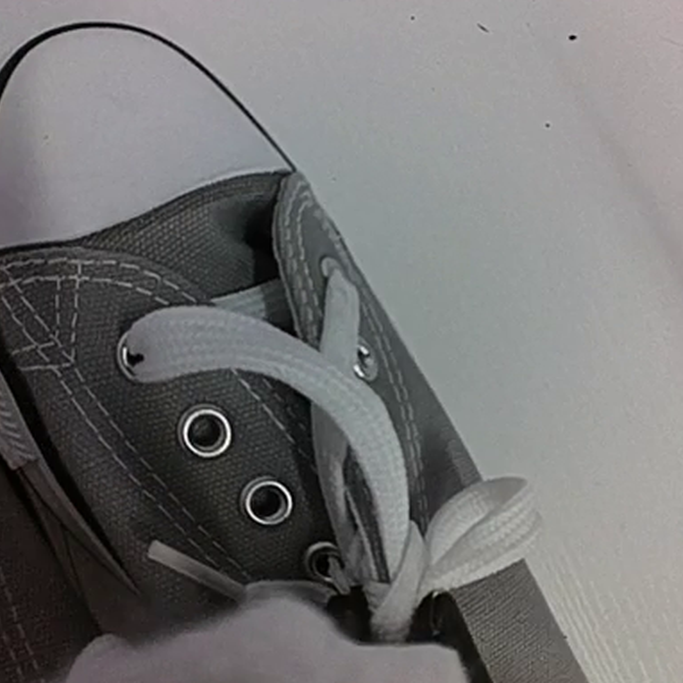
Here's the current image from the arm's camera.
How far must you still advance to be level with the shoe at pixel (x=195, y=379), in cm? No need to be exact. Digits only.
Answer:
2
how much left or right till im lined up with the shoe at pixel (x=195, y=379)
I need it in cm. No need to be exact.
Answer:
left by 3
